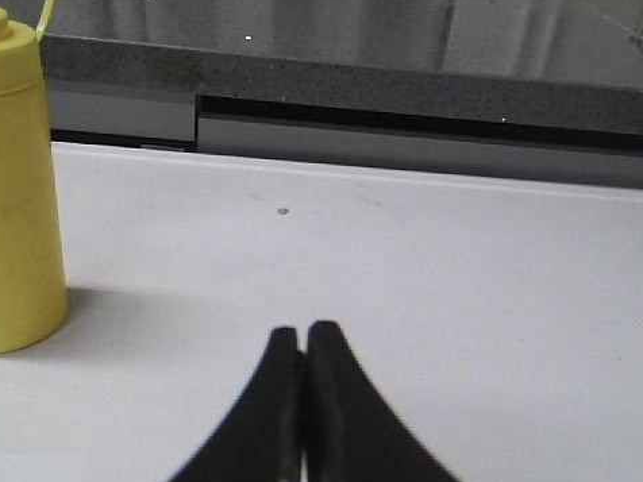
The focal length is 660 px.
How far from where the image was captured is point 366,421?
0.276 ft

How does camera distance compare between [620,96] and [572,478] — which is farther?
[620,96]

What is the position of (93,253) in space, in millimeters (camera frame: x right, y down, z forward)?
(-151, 8, 439)

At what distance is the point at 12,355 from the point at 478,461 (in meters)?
0.240

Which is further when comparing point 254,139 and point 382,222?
point 254,139

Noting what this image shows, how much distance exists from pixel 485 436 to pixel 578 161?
0.341 metres

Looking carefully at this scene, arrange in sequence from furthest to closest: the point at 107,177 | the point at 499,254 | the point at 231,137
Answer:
the point at 231,137, the point at 107,177, the point at 499,254

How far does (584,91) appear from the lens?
547 millimetres

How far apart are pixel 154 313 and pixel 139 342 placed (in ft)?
0.084

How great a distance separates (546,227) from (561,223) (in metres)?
0.016

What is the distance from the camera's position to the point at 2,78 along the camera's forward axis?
0.283 m

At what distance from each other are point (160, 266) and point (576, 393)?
25.9 cm

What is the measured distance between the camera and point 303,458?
0.097 m

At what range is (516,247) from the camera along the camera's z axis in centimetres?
50.0

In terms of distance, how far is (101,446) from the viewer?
310 mm

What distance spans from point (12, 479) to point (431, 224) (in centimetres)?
33.2

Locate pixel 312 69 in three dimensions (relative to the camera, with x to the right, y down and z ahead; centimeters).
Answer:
(-0.7, -14.0, 53.5)

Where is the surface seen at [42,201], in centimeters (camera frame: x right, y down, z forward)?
(-13.7, -1.9, 32.5)

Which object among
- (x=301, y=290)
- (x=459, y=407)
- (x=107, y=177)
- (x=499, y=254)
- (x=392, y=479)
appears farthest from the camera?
(x=107, y=177)

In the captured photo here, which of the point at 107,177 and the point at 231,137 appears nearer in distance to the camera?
the point at 107,177

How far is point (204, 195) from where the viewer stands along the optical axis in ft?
1.710

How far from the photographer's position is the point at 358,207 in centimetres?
52.9

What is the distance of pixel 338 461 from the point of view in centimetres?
7.7
